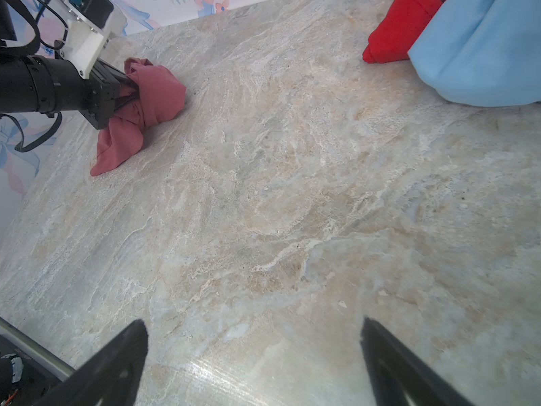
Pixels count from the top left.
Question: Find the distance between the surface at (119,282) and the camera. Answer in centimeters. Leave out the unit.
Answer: 34.9

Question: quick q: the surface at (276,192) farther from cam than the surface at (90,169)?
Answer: Nope

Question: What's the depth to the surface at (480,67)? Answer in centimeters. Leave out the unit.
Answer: 24.5

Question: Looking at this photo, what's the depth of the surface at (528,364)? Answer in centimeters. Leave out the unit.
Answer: 20.2

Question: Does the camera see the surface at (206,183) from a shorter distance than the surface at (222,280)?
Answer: Nope

